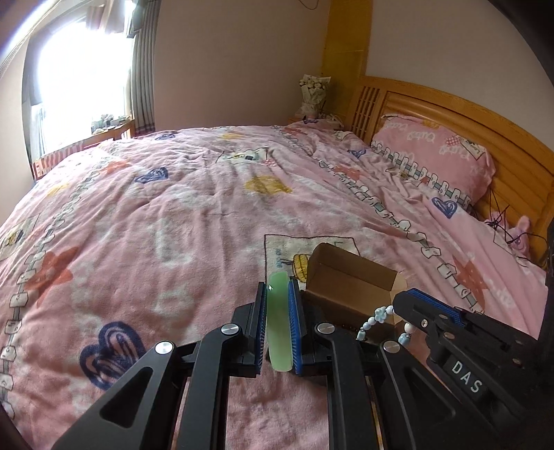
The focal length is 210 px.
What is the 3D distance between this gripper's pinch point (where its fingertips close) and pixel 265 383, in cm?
15.4

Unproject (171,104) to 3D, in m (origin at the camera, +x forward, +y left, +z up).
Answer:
(1.359, 0.864, 1.116)

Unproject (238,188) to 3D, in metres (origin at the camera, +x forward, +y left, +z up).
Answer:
(0.532, 0.097, 0.128)

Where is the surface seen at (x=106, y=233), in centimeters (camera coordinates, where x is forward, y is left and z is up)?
(35.8, 37.2, 1.2)

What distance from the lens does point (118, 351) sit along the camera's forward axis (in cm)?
19.3

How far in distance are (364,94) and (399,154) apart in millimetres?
642

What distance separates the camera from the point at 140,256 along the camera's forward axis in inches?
12.71

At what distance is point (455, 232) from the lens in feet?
1.566

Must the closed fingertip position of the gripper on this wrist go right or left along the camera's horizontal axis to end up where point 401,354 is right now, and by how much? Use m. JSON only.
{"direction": "right", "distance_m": 0.045}

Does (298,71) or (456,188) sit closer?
(456,188)

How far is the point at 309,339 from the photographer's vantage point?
0.076 metres

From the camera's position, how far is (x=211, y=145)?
832mm

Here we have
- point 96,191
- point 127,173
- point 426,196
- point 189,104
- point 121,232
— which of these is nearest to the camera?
point 121,232

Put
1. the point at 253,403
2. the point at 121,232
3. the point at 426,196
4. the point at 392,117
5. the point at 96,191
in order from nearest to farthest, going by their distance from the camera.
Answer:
the point at 253,403 → the point at 121,232 → the point at 96,191 → the point at 426,196 → the point at 392,117

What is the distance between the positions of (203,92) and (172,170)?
1274 mm

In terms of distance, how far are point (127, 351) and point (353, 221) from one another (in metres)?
0.492

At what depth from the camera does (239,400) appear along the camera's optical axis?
189mm

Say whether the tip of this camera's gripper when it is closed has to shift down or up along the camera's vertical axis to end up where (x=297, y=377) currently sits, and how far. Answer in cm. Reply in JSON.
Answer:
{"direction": "down", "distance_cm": 12.9}

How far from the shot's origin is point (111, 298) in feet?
0.807

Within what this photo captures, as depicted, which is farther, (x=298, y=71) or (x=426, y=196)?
(x=298, y=71)

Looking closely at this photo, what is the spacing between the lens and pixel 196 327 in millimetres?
246

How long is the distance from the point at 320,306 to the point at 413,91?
1274 mm

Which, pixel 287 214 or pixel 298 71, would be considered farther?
pixel 298 71

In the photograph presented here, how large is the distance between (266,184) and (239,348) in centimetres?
53.5

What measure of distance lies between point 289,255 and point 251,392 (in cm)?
23.1

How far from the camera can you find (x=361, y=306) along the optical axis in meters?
0.281

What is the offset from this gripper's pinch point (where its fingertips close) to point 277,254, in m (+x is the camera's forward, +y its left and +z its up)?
(0.237, -0.003, 0.007)
